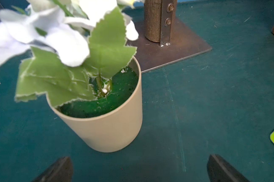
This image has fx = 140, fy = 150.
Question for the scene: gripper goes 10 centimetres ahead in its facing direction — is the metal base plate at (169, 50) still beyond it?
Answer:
yes
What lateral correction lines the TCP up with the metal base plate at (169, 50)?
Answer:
Roughly 2.0 inches to the right.
